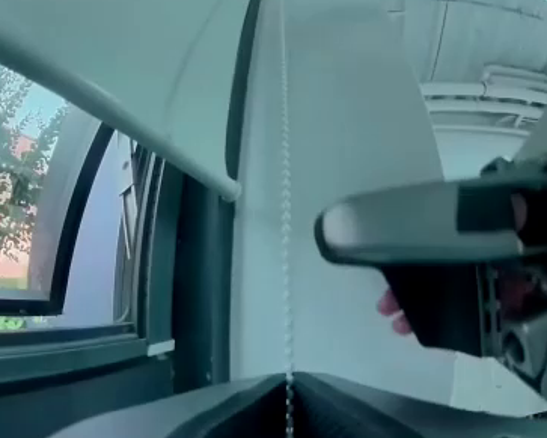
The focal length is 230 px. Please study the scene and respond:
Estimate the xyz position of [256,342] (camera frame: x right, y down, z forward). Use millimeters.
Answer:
(-19, 129, 215)

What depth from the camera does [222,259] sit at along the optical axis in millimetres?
235

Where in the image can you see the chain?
(285, 182)

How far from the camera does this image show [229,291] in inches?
9.38

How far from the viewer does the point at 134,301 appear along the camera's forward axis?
0.601ft

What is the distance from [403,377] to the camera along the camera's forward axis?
0.521 ft

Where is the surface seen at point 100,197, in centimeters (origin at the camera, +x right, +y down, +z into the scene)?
(-27.2, -4.3, 31.8)

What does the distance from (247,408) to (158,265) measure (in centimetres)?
16.5

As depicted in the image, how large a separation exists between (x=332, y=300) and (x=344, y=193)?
11.0 centimetres

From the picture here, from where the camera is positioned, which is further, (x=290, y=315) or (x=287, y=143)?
(x=287, y=143)

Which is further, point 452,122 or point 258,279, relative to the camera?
point 452,122

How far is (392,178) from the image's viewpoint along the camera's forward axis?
217mm

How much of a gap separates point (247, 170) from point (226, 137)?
4.7 cm

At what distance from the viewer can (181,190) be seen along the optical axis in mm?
241

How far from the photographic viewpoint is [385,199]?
0.286ft

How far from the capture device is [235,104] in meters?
0.295

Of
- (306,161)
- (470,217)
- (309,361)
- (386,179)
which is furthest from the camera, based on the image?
(306,161)
